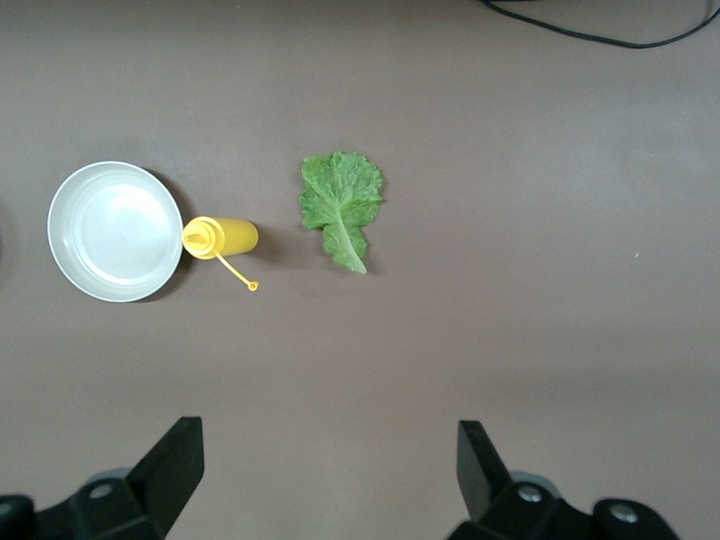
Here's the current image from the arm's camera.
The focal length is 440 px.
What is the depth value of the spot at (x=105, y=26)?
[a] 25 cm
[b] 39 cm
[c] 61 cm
[c] 61 cm
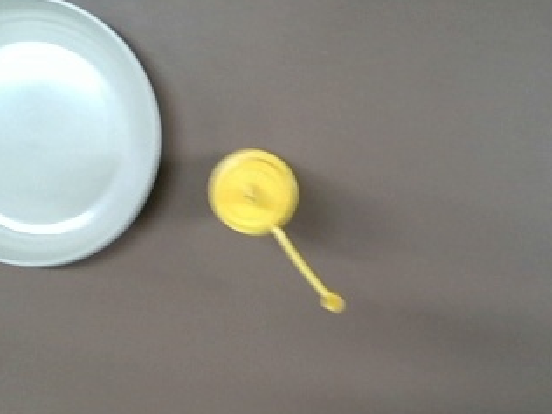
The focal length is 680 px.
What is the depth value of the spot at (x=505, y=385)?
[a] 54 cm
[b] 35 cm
[a] 54 cm
